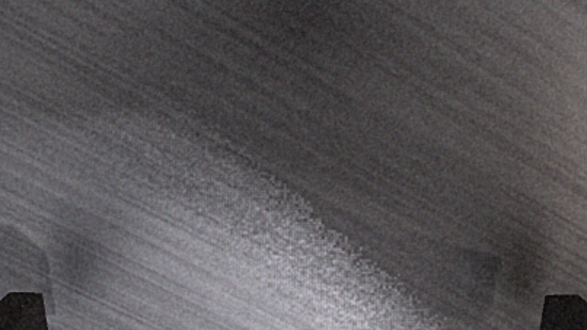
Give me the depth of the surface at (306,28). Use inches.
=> 3.5 in.
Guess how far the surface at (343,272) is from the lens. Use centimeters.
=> 10.3 cm.
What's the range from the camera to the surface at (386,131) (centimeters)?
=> 9.4 cm.
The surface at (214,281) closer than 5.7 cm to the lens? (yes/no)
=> No.
